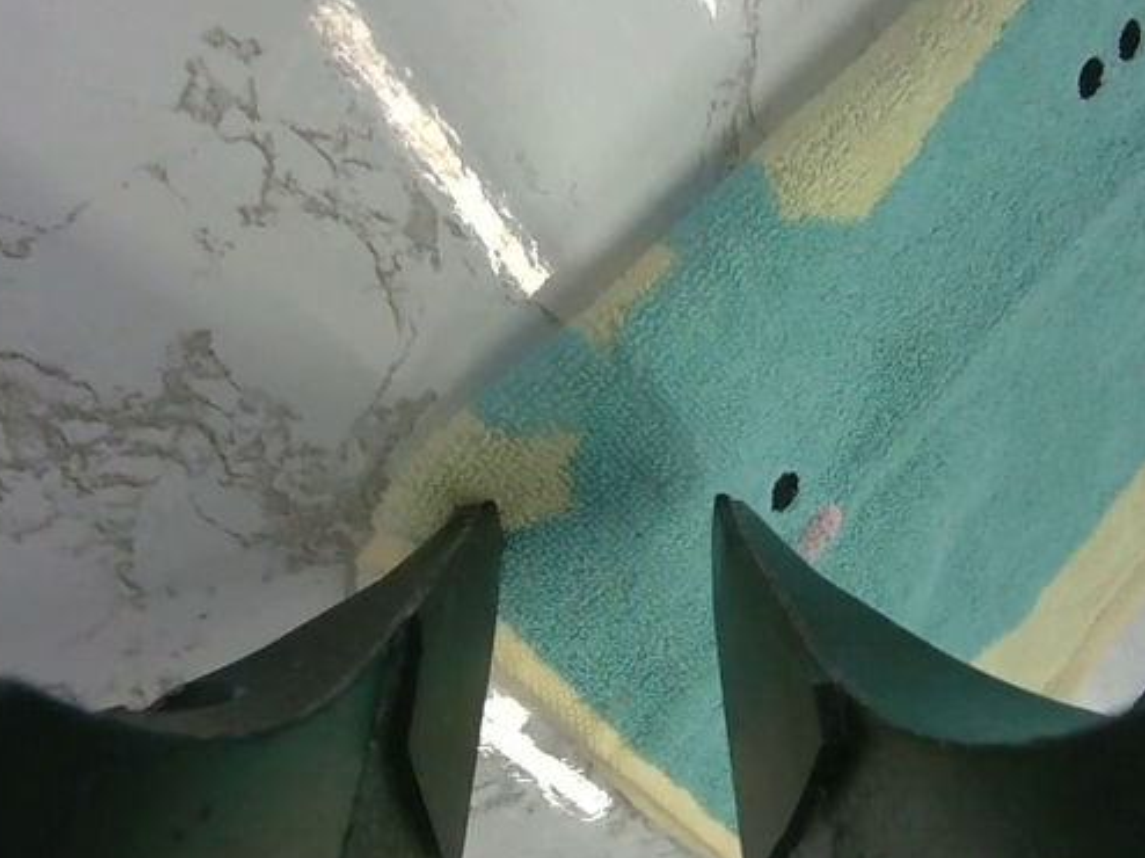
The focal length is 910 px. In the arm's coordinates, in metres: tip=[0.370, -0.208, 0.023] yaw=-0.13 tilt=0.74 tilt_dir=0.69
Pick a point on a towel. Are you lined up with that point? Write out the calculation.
Towel: at (958, 330)
Going straight down, the gripper lands at: (574, 499)
Error right in the image ≈ 0.097 m
Error up in the image ≈ 0.015 m
Image right, in the arm's axes = (cos(yaw), sin(yaw)) = (cos(-0.13), sin(-0.13)) = (0.992, -0.130)
Image up, in the arm's axes = (-sin(yaw), cos(yaw)) = (0.130, 0.992)
Move = error right · image right + error up · image up = 0.097 · (0.992, -0.130) + 0.015 · (0.130, 0.992) = (0.098, 0.002) m
Target = tip + move = (0.370, -0.208) + (0.098, 0.002) = (0.468, -0.206) m
Distance to move = √(0.098² + 0.002²) = 0.098 m
Lined up (within 0.02 m)? 0.098 ≥ 0.02, so no
